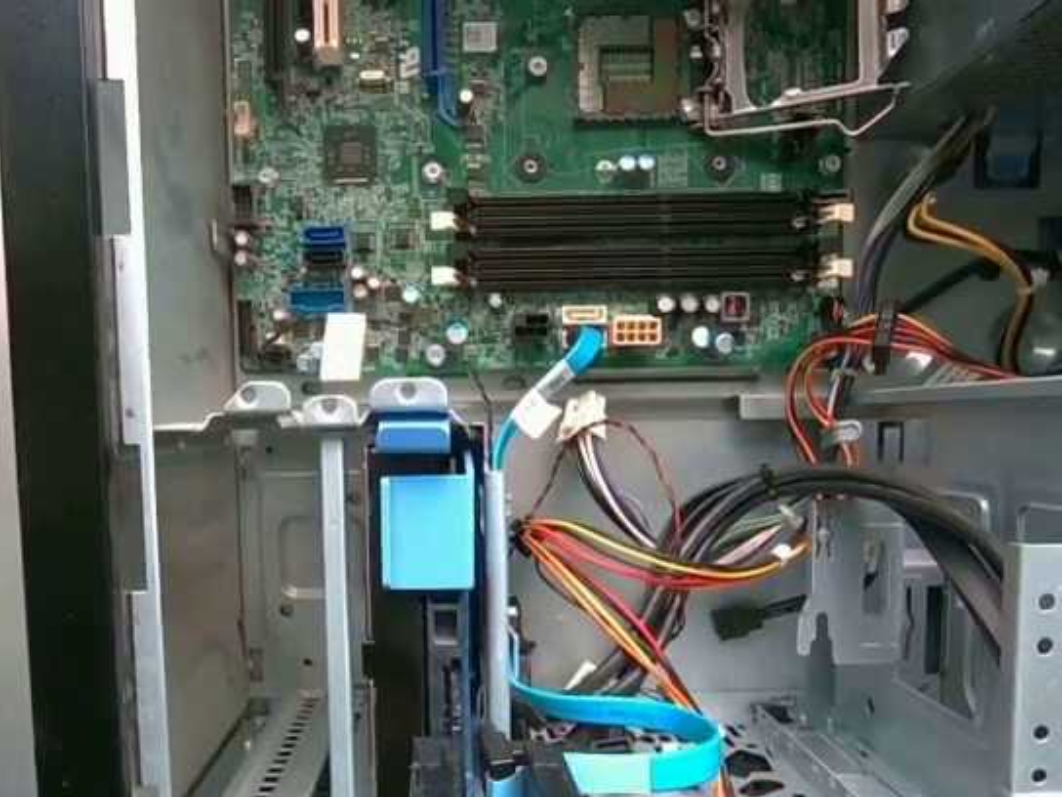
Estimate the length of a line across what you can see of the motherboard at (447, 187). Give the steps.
True span ≈ 24.1 cm
Endpoints: (231, 187), (842, 187)
Apparent span = 842 - 231 = 611 px
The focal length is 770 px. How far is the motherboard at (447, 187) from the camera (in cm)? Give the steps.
Depth = focal length * true span / apparent span = 770 * 24.1 / 611 = 30.4 cm
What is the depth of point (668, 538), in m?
0.283
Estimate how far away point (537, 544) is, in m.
0.282
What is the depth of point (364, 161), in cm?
30.4
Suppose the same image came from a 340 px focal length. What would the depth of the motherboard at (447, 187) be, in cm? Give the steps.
Depth = focal length * true span / apparent span = 340 * 24.1 / 611 = 13.4 cm
